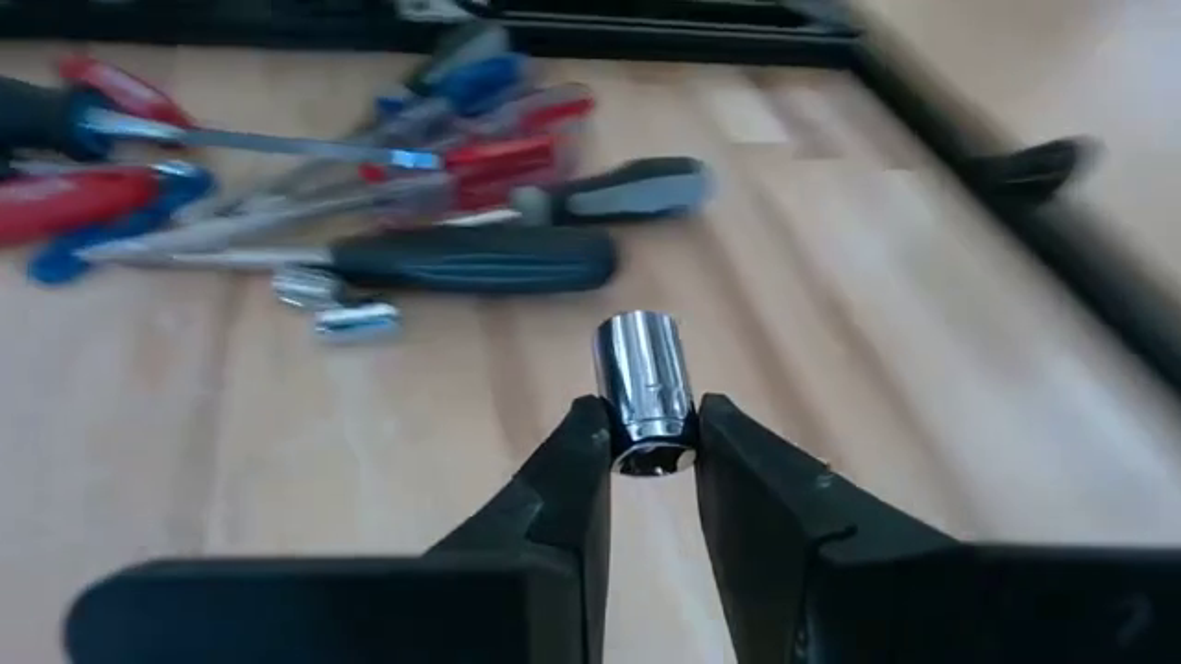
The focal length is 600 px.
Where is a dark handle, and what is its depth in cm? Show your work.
Pixel: (493, 259)
Endpoints: (333, 260), (615, 260)
Size in pixels = 615 - 333 = 282 px
Real size: about 11.2 cm
Distance from the camera = focal length * real size / size in pixels = 600 * 11.2 / 282 = 23.8 cm
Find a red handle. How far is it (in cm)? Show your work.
Pixel: (50, 203)
Endpoints: (73, 173), (81, 226)
Size in pixels = sqrt((81 - 73)^2 + (226 - 173)^2) = 54 px
Real size: about 2.1 cm
Distance from the camera = focal length * real size / size in pixels = 600 * 2.1 / 54 = 23.3 cm
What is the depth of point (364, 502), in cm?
19.1
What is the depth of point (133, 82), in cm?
27.8
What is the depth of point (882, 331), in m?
0.287
